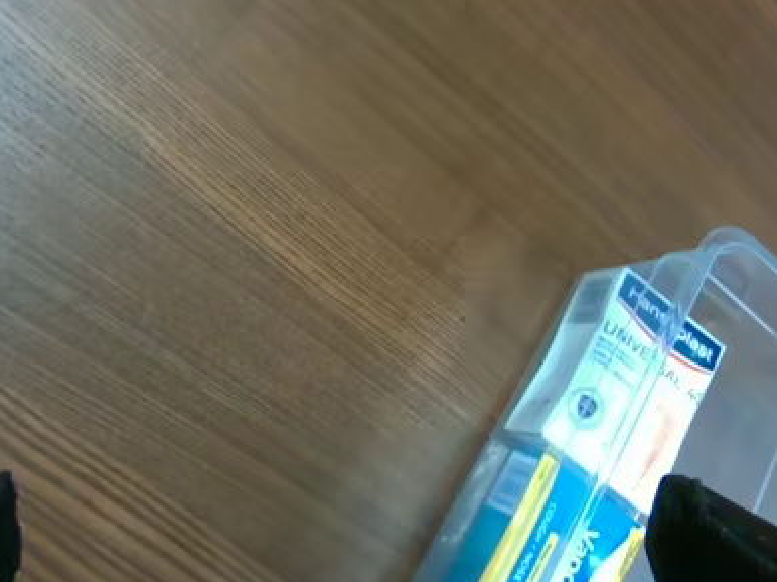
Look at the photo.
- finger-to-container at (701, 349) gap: 0.33 m
